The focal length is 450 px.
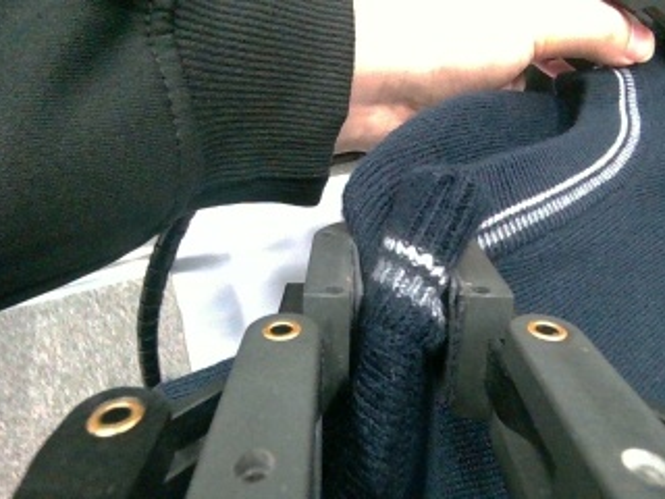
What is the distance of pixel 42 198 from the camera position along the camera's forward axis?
4.50 inches

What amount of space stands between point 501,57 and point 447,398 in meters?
0.137

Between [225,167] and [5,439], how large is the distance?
97.3cm

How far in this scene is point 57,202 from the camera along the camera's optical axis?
0.117 meters

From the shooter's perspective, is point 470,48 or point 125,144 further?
point 470,48

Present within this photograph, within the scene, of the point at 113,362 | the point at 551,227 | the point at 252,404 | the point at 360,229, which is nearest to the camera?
the point at 252,404

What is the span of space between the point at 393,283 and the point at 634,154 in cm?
15.0

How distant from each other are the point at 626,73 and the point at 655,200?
0.062 m

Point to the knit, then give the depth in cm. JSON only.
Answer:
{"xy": [412, 302], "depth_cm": 8.6}

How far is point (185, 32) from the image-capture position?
0.123 m

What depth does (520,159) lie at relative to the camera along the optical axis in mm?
154

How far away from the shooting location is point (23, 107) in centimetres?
10.8

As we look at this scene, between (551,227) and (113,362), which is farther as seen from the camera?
(113,362)

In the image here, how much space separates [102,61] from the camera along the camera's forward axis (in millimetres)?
116

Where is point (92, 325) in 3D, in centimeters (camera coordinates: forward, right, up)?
(100.5, -52.4, -16.6)

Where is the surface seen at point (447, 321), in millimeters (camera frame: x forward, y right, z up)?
(86, 22, -14)

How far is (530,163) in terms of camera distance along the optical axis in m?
0.156

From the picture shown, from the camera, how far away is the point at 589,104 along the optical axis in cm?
18.4
